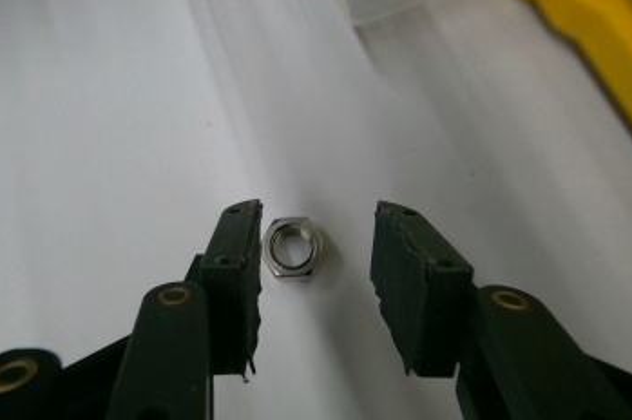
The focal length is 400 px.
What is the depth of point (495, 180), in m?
0.144
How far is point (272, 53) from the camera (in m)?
0.171
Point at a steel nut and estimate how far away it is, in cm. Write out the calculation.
Position in the image: (285, 227)
Edges: (294, 218), (294, 276)
Span in the image = 276 − 218 = 58 px
Real span ≈ 2.1 cm
Depth = focal length × real span / span in the image = 400 × 2.1 / 58 = 14.5 cm
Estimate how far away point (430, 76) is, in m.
0.159
